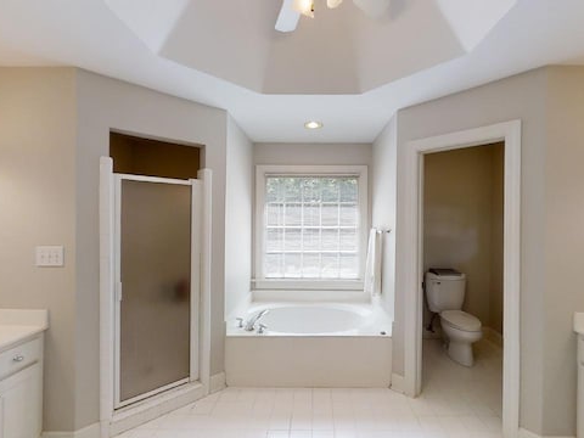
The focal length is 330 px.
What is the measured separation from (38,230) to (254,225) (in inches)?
86.6

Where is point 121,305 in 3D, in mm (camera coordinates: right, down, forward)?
(-1173, 602, 2393)

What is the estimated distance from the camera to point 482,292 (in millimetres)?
3867

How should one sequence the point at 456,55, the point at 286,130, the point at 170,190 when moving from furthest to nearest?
the point at 286,130 → the point at 170,190 → the point at 456,55

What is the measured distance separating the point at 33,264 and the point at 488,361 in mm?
3969

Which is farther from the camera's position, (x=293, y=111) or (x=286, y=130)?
(x=286, y=130)

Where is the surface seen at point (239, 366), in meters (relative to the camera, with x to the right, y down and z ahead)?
(-0.44, 1.27, 2.90)

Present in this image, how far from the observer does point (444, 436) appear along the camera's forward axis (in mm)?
2159

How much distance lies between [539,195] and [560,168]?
20 centimetres

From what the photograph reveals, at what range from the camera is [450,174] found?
3.90 meters

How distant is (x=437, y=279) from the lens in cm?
357

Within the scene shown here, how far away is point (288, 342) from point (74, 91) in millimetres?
2378

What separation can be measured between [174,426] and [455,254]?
10.9 feet

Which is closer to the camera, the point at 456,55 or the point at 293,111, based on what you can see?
the point at 456,55

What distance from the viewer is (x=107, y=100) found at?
2.30 meters

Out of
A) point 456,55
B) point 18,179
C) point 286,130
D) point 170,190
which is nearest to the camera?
point 456,55

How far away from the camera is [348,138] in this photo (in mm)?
3728

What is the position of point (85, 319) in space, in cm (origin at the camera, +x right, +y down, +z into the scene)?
(-130, 64, 222)

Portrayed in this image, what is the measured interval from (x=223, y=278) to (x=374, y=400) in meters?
1.58

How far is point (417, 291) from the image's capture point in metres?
2.62

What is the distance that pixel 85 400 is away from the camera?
221cm

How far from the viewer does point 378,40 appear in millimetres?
2109

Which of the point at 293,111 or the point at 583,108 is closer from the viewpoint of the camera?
the point at 583,108
